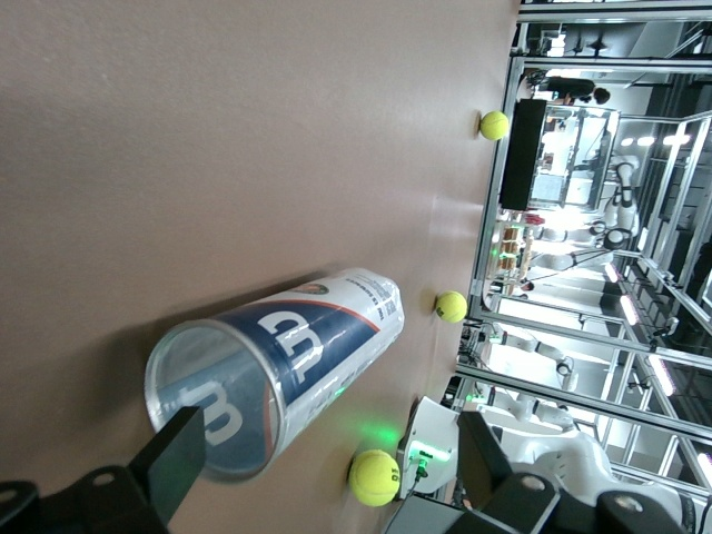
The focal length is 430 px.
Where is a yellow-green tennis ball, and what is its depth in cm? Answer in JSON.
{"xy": [374, 475], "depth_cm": 53.4}
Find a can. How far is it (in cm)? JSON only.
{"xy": [263, 364], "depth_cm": 18.9}
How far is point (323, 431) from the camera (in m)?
0.44
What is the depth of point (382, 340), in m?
0.30
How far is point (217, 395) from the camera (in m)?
0.22
